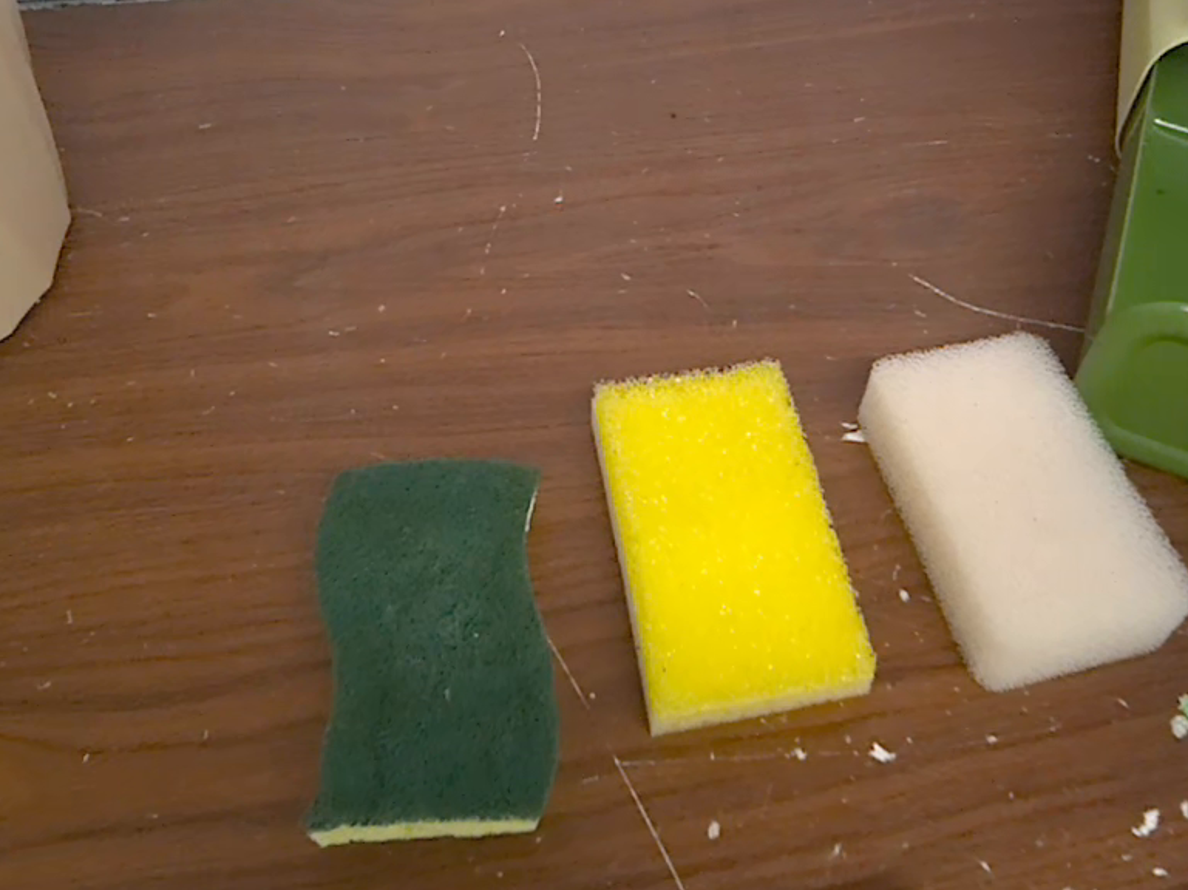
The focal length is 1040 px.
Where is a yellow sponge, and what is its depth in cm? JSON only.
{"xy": [751, 642], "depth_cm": 31.8}
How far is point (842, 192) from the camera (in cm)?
46.7
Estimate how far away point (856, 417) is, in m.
0.39
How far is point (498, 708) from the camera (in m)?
0.30
